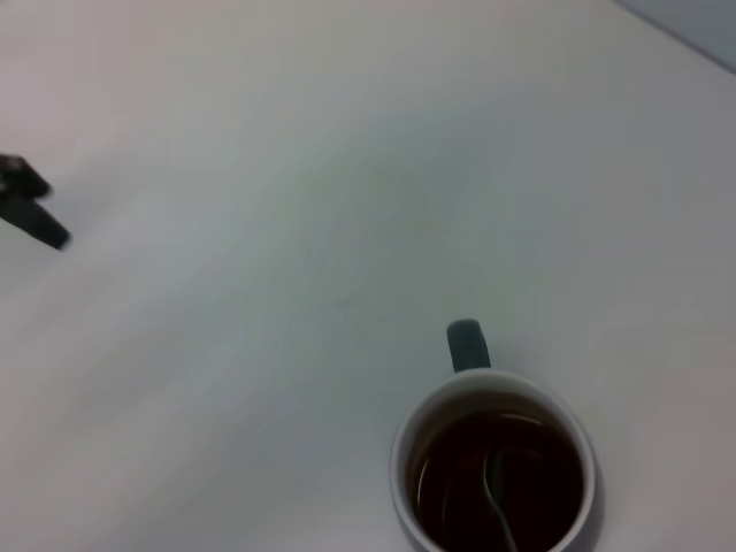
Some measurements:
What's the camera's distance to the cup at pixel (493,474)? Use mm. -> Estimated at 333 mm.
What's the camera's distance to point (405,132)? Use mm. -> Estimated at 475 mm.
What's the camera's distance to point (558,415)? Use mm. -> Estimated at 293 mm.
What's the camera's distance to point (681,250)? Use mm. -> Estimated at 391 mm.
